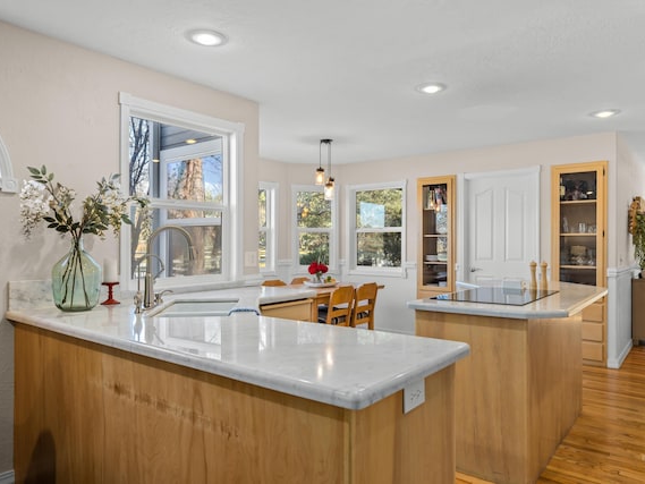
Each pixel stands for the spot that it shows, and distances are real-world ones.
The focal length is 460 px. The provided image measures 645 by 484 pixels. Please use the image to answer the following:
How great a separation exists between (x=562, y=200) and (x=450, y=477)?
431 cm

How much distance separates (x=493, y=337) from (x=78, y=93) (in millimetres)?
2663

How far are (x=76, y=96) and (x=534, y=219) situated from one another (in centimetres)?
450

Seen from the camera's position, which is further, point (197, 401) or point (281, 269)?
point (281, 269)

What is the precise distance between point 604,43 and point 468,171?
9.94 ft

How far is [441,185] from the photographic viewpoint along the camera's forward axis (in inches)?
229

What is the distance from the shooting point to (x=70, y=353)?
6.57 feet

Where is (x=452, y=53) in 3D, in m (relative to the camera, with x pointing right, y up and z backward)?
(0.78, 1.12, -2.74)

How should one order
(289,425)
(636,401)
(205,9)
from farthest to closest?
(636,401), (205,9), (289,425)

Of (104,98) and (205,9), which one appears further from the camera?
(104,98)

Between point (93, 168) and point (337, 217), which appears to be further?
point (337, 217)

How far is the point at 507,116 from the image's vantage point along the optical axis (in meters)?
4.08

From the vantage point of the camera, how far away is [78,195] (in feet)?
8.71

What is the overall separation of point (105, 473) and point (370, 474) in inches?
48.3

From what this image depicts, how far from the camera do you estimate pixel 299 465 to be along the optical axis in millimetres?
1151

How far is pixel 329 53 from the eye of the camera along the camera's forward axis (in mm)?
2762

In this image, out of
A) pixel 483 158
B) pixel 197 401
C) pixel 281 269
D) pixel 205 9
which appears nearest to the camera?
pixel 197 401

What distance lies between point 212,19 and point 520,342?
227 centimetres

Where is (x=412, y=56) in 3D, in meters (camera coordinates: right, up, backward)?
(0.54, 1.12, -2.78)

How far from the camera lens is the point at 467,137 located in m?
4.94

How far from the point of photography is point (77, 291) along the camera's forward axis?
7.71ft

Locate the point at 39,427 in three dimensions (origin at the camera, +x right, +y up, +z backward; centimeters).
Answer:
(-134, -88, -223)

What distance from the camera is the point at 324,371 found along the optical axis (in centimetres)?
118
